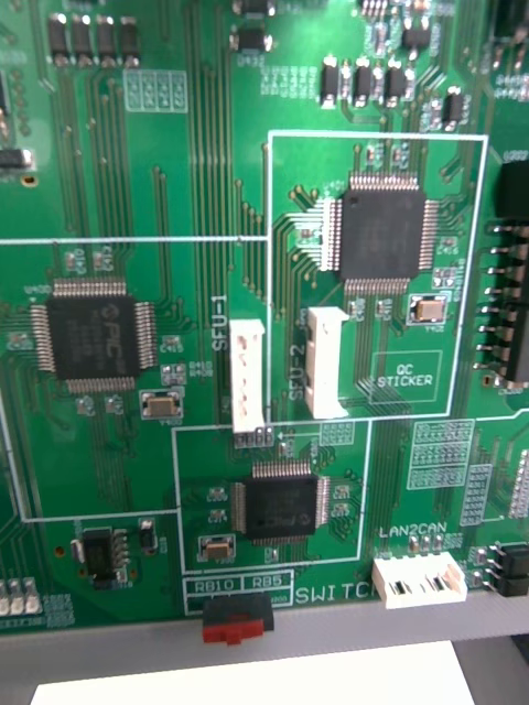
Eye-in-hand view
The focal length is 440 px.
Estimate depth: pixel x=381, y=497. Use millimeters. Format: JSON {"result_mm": 62}
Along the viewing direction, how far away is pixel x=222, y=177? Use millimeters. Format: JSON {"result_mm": 47}
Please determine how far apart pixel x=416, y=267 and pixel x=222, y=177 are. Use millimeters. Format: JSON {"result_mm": 25}
